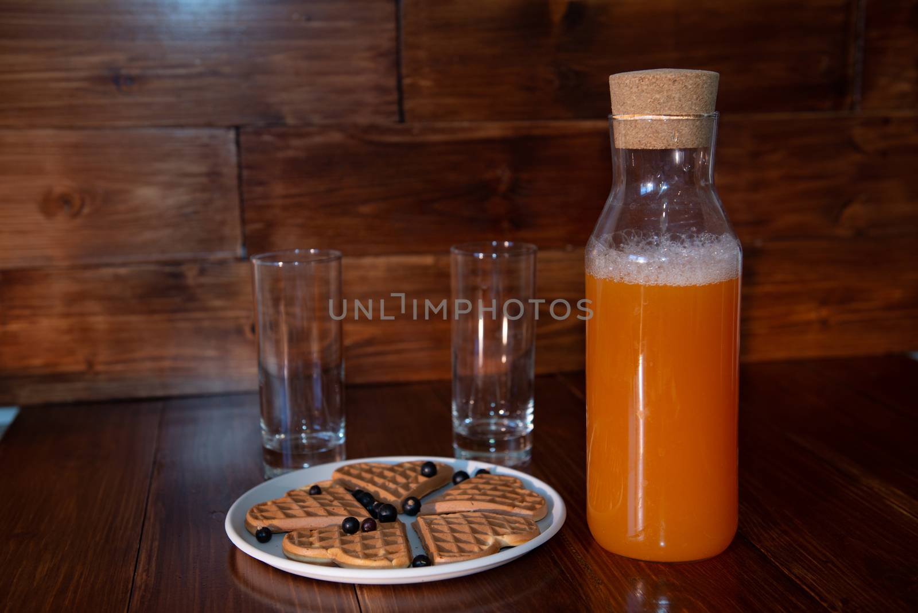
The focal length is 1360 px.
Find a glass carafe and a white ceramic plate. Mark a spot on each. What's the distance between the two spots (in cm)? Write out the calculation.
Glass carafe: at (663, 348), depth ≈ 79.1 cm
White ceramic plate: at (379, 574), depth ≈ 77.7 cm
Offset across the image ≈ 20.9 cm
Depth offset = 79.1 - 77.7 = 1.4 cm
Distance = sqrt(offset across the image^2 + depth offset^2) = sqrt(20.9^2 + 1.4^2) = 20.9 cm
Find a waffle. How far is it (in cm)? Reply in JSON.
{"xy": [489, 498], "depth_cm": 86.6}
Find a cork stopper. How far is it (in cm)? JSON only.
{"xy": [663, 102], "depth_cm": 76.9}
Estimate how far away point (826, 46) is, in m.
1.292
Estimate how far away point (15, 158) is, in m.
1.166
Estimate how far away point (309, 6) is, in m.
1.186
